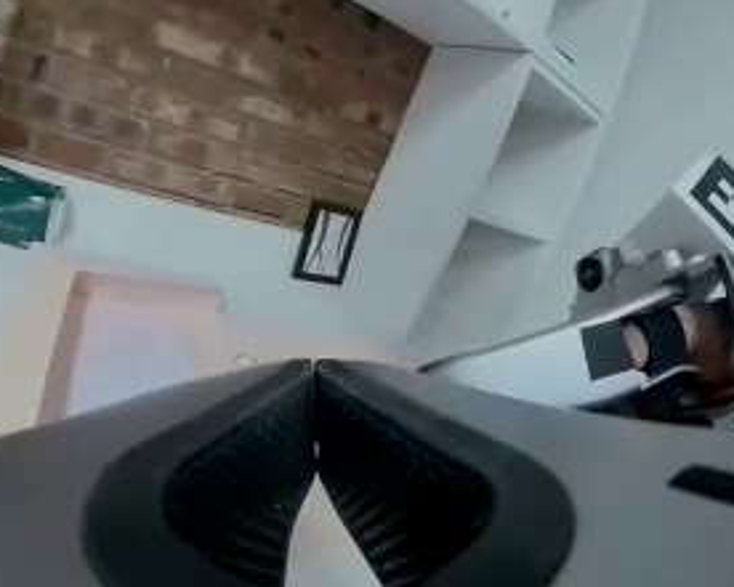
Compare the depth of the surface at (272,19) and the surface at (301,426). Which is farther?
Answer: The surface at (272,19)
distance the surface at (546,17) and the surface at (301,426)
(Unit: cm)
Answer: 63.5 centimetres
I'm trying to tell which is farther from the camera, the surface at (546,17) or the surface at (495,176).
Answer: The surface at (495,176)
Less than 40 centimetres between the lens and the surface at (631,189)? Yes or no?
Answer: No
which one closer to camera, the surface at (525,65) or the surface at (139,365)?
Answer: The surface at (139,365)
